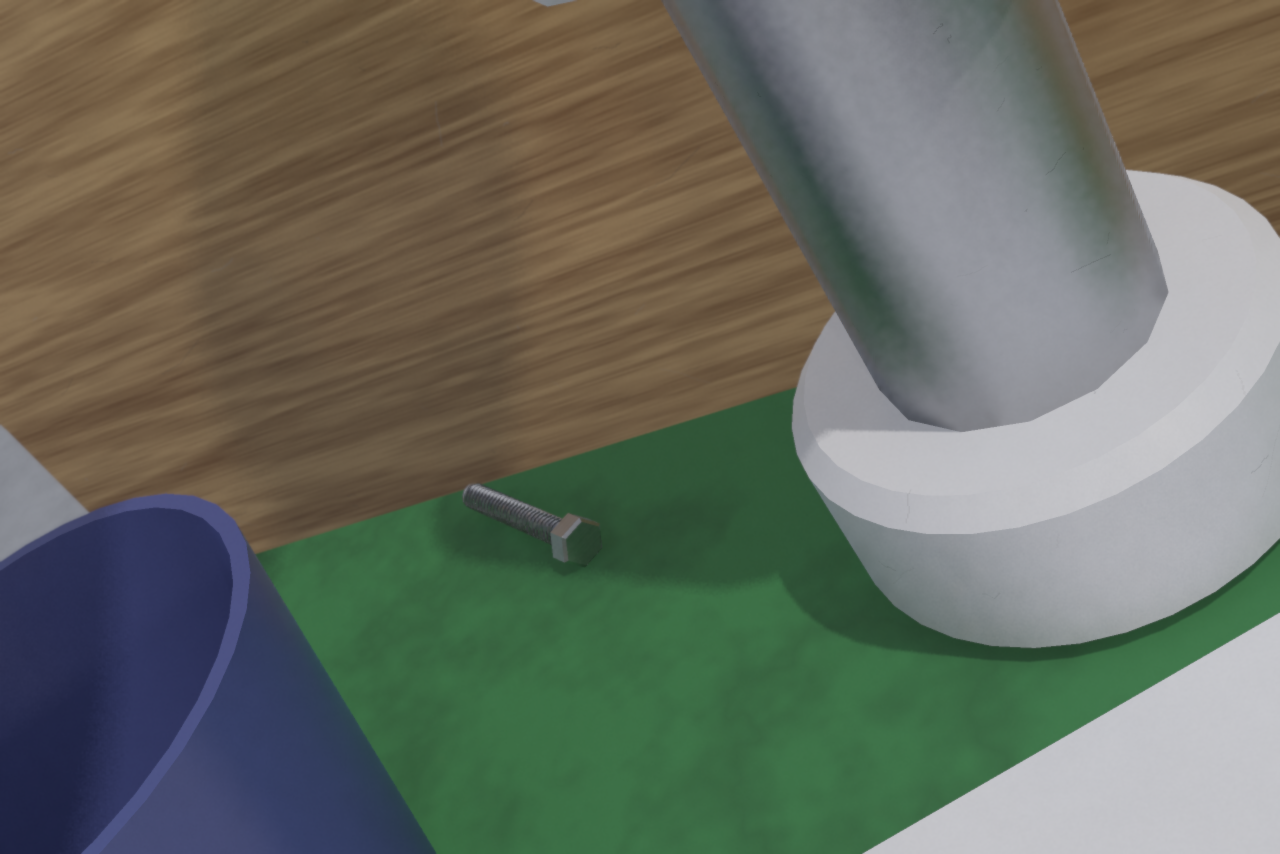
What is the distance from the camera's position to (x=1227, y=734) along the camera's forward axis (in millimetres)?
227

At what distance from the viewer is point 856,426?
259 mm

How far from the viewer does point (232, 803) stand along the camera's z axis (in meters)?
0.221

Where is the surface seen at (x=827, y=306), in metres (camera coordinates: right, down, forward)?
(0.059, -0.038, 0.514)

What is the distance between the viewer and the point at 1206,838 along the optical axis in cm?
21.8

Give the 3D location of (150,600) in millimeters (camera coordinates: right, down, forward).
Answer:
(-84, 30, 280)

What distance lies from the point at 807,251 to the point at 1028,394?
0.038m

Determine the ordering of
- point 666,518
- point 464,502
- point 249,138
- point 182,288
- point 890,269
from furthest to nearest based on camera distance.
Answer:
point 182,288
point 249,138
point 464,502
point 666,518
point 890,269

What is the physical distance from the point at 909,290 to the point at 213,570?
0.123 metres

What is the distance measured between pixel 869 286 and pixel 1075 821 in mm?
81

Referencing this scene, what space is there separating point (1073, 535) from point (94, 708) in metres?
0.172

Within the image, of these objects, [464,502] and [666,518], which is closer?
[666,518]

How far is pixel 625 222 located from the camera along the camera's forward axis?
50.2 cm

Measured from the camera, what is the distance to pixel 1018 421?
240 mm

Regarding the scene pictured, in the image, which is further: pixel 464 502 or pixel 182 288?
pixel 182 288

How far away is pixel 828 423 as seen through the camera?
0.263 metres

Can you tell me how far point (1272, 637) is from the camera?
0.235 meters

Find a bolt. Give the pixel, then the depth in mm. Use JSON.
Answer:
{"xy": [539, 524], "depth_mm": 331}
